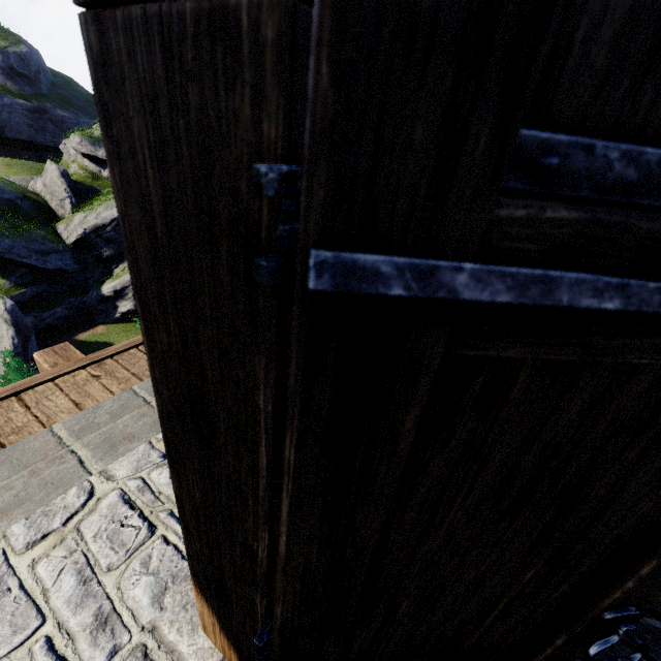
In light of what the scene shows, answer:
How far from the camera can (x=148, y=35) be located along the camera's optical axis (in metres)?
0.37

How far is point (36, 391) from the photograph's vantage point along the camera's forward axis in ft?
8.41

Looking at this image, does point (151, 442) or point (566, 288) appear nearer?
point (566, 288)

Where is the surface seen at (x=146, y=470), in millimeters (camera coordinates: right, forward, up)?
(-1135, 2035, -862)

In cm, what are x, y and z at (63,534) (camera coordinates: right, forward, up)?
(-136, 168, -104)

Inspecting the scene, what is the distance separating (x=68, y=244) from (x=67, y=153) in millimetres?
14540

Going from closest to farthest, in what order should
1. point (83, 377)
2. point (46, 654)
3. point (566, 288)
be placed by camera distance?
point (566, 288)
point (46, 654)
point (83, 377)

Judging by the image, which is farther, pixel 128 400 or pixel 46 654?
pixel 128 400

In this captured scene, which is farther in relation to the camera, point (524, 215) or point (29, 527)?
point (29, 527)

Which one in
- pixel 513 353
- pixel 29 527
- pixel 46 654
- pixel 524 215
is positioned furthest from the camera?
pixel 29 527

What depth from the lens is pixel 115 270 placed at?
33094 millimetres

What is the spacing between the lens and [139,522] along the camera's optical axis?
1.78m

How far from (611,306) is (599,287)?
0.9 inches

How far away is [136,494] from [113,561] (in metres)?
0.35

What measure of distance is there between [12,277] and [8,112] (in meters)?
27.5

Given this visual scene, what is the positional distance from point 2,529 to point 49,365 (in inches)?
66.1

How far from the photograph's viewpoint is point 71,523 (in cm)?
173

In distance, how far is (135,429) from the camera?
89.7 inches

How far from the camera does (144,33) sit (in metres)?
0.37

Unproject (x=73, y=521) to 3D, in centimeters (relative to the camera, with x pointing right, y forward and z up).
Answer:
(-135, 174, -101)

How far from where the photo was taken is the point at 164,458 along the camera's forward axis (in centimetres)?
212

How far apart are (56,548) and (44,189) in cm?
4388

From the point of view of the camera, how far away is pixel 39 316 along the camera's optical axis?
31.2m
